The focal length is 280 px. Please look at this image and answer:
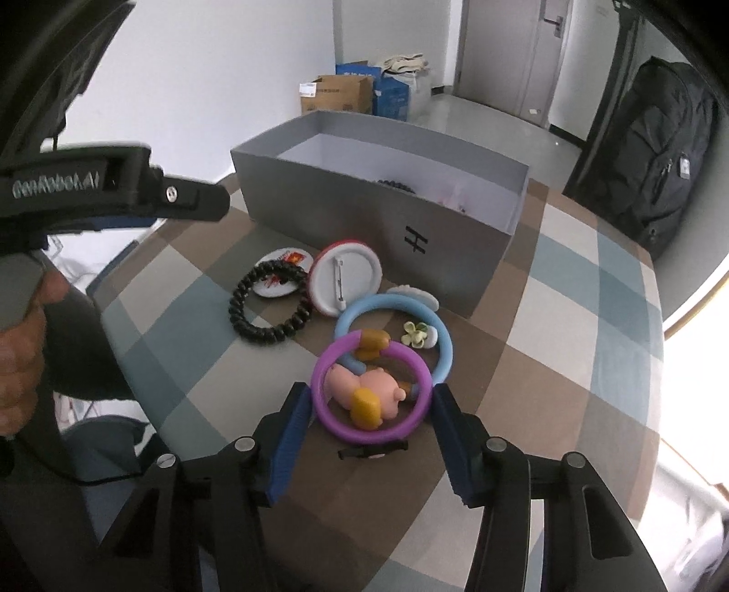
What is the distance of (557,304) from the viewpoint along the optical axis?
161 mm

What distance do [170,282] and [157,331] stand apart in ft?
0.137

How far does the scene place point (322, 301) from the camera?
140mm

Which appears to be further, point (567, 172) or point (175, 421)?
point (567, 172)

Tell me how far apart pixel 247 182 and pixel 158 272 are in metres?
0.099

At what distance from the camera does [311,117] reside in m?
0.192

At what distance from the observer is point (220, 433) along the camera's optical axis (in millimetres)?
115

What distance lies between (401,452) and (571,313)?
14.5 cm

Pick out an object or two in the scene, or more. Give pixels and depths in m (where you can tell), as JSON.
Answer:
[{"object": "purple ring", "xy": [372, 392]}, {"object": "checked table", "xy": [592, 364], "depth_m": 0.136}, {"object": "grey box", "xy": [365, 214], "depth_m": 0.136}, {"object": "flower clip", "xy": [416, 335], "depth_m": 0.138}]

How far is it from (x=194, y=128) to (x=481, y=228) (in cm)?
105.1

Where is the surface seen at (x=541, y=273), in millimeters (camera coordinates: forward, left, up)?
(175, -122, 31)

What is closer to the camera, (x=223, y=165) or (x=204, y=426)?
(x=204, y=426)

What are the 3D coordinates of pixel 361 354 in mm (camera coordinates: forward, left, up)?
(126, 5, -17)

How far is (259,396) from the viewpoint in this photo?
0.127 m

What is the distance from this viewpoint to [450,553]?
0.286 feet

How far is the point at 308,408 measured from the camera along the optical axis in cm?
11.0

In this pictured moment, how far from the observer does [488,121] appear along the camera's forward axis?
148.1 centimetres

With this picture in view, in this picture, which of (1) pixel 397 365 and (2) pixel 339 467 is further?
(1) pixel 397 365
